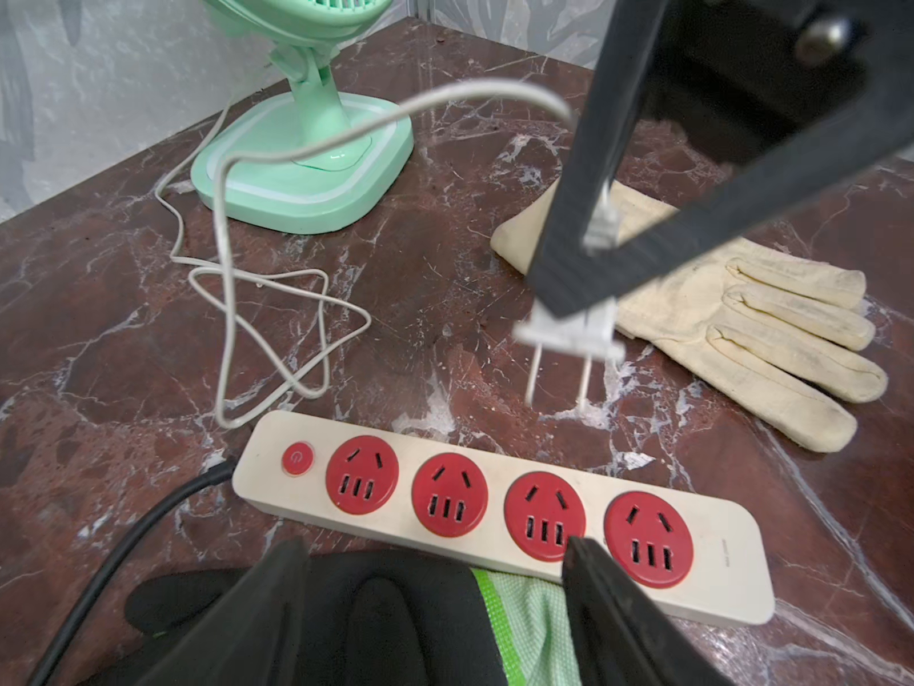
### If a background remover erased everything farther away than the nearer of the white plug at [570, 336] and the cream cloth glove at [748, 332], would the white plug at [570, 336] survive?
yes

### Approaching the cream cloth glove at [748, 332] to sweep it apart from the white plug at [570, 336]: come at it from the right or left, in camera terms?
left

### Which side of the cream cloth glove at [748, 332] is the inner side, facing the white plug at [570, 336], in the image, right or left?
left

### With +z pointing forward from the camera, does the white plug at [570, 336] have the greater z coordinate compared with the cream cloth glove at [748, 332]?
no

